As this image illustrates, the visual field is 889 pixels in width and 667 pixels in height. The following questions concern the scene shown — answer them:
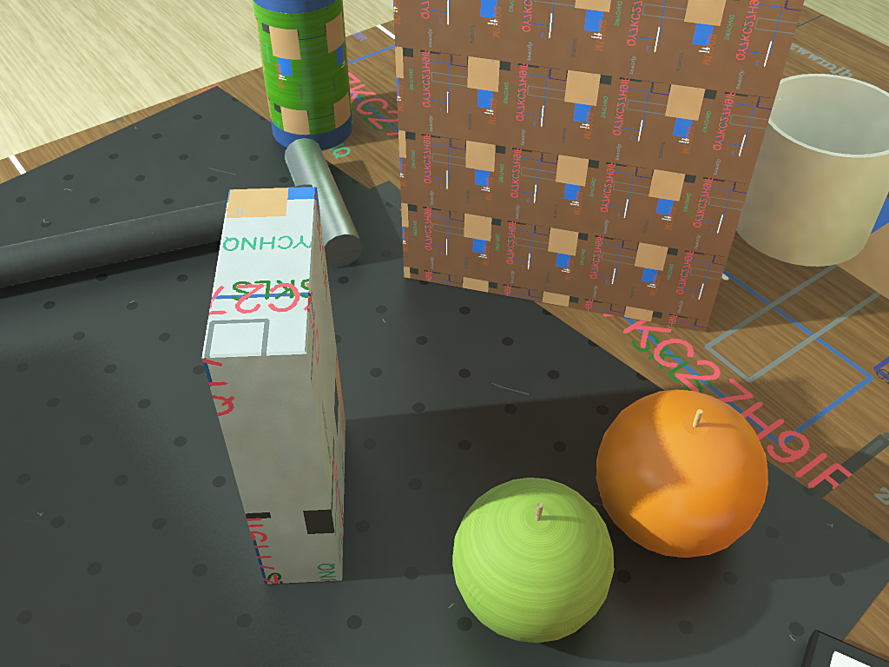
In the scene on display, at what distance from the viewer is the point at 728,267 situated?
61.1 cm

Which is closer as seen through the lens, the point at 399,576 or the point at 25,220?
the point at 399,576

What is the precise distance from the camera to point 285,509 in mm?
407

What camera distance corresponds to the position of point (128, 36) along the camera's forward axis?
2.498 meters

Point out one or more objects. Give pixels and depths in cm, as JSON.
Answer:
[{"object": "hammer", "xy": [179, 230], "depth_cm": 60.3}]

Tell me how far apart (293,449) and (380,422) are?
0.486 feet

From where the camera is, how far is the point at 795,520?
479 millimetres

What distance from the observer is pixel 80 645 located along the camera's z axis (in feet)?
1.419

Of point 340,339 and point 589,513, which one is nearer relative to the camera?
point 589,513

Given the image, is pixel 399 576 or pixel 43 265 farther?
pixel 43 265

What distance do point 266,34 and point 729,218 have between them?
0.335 meters

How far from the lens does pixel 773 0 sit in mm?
418

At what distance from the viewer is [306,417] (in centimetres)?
36.2

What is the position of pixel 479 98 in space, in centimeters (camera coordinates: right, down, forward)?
(1.9, -12.4, 49.3)

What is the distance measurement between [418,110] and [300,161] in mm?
163

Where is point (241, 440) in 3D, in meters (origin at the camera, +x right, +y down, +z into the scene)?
(-0.080, 0.042, 0.370)

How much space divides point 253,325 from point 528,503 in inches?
5.77

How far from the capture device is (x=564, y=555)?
394 millimetres
